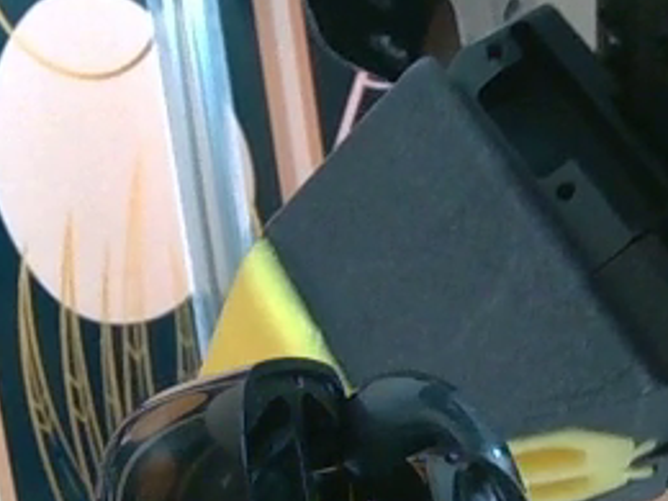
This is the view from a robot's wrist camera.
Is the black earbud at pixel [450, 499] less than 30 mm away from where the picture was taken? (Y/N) N
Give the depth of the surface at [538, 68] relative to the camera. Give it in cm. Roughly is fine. Maybe 15 cm.
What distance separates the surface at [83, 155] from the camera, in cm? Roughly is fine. I'd say 77 cm.
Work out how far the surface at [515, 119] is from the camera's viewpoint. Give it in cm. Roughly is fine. Close to 15 cm.
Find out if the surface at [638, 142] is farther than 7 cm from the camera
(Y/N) Y
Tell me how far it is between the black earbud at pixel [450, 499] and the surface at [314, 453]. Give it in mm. My estimate is 14 mm.
